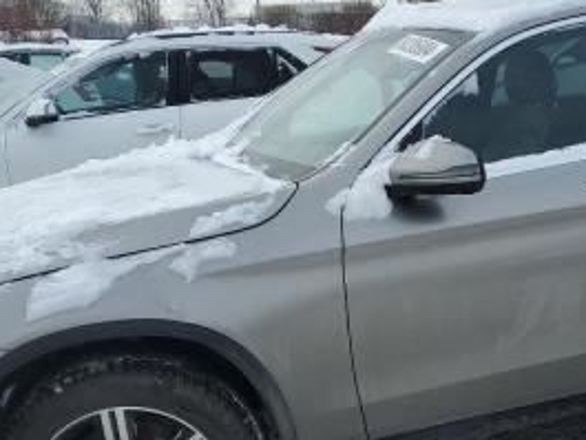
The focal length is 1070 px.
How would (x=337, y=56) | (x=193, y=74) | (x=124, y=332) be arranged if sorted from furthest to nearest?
(x=193, y=74)
(x=337, y=56)
(x=124, y=332)

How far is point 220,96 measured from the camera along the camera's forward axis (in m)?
8.34

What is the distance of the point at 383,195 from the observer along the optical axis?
3.34 metres

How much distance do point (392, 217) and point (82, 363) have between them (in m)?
1.01

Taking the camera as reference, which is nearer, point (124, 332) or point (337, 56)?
point (124, 332)

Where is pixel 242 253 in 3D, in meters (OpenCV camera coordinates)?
(-0.15, 0.10, 3.24)

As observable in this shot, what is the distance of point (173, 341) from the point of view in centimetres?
325

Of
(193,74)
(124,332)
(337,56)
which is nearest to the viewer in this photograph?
(124,332)

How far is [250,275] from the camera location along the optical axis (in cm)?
323

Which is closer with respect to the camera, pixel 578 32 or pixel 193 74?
pixel 578 32

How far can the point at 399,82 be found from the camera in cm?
368

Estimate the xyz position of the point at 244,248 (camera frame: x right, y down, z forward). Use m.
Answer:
(-0.14, 0.09, 3.24)

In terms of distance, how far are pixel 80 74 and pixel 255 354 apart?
17.3 feet

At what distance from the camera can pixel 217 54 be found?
8.40 meters

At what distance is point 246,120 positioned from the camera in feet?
14.7

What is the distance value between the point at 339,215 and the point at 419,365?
542 millimetres

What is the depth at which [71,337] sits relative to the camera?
10.2 ft

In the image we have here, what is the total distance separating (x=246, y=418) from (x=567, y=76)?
5.14 feet

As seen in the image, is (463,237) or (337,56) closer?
(463,237)

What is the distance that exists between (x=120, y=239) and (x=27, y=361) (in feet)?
1.44

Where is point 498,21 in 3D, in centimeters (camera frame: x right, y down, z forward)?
(70, -67, 363)

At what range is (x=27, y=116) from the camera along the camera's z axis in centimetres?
787

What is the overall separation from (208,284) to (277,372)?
341mm
